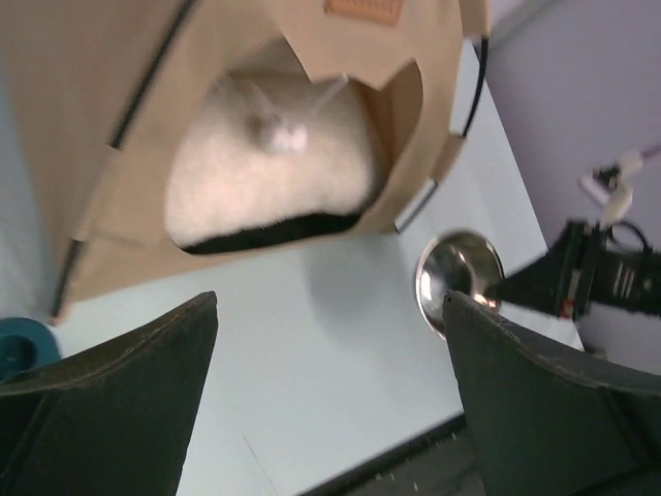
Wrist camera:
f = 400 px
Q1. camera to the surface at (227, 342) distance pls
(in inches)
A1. 16.5 inches

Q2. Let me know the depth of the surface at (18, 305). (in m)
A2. 0.333 metres

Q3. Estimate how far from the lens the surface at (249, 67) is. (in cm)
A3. 39.9 centimetres

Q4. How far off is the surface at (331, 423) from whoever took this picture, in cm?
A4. 45.6 centimetres

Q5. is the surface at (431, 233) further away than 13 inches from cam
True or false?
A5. true

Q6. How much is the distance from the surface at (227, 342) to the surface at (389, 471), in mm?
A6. 251 millimetres

